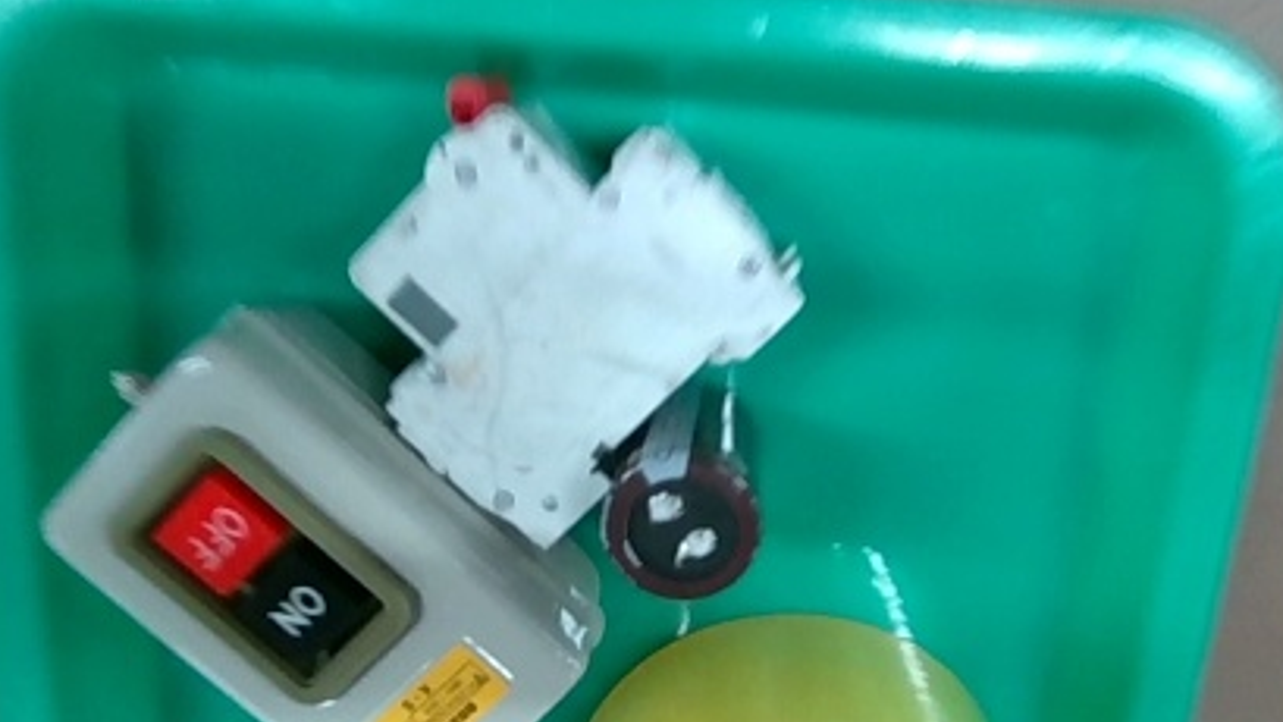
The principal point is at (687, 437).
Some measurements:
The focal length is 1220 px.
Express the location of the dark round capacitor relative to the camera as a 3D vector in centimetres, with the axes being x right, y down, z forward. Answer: (-0.1, 1.7, 22.8)
